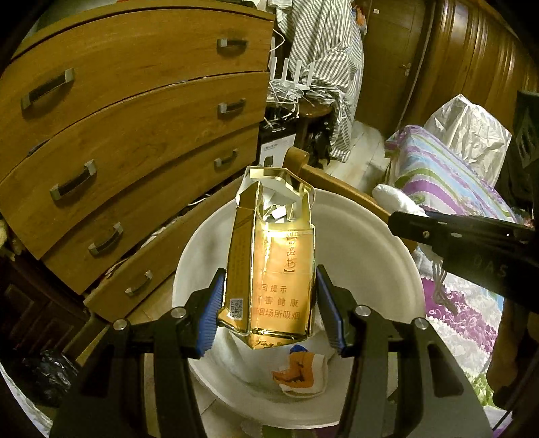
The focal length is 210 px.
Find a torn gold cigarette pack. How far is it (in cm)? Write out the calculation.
Location: (273, 269)
Endpoints: (228, 254), (315, 264)
Apparent span = sqrt((315 - 228)^2 + (264 - 254)^2) = 88 px
Real span: about 4.5 cm
Depth = focal length * real span / apparent span = 210 * 4.5 / 88 = 10.7 cm
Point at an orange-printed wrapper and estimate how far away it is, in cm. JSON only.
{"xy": [299, 372], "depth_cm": 20.4}
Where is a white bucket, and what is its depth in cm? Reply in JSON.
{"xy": [377, 242], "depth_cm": 22.4}
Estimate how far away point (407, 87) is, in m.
1.57
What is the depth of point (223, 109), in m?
0.46
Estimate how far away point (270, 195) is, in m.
0.12
